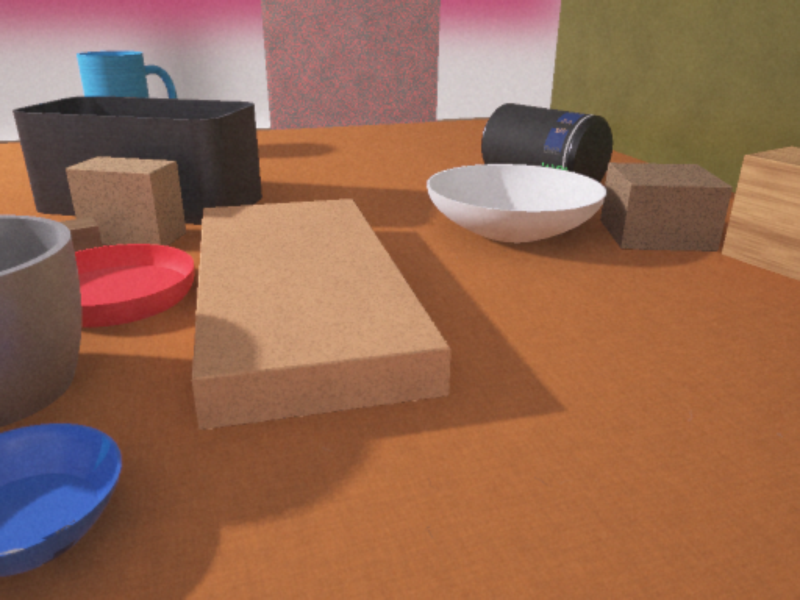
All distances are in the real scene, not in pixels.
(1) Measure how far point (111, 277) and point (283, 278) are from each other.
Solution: 14 centimetres
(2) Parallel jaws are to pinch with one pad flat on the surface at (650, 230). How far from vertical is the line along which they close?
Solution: 90°
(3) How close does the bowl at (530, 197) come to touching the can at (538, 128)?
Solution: 4 centimetres
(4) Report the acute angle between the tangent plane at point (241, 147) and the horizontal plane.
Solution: 90°
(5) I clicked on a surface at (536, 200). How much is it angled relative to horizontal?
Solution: 35°
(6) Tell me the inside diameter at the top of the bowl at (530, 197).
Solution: 14 centimetres
